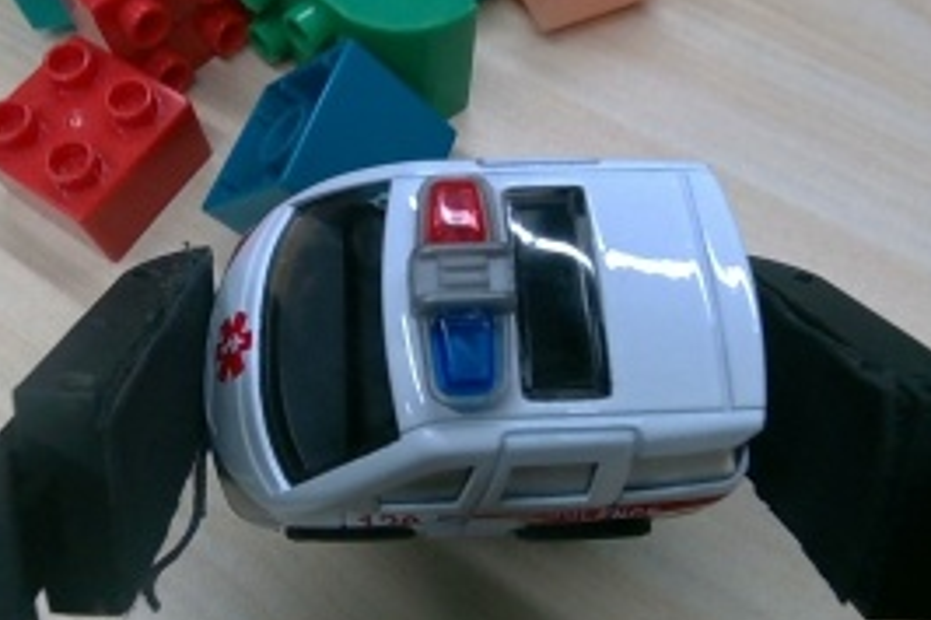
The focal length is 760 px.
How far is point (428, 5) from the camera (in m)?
0.139
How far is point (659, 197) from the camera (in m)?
0.079
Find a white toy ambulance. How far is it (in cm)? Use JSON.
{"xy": [484, 376], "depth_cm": 6.8}
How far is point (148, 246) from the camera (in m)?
0.155
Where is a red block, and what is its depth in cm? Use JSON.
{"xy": [89, 141], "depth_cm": 14.3}
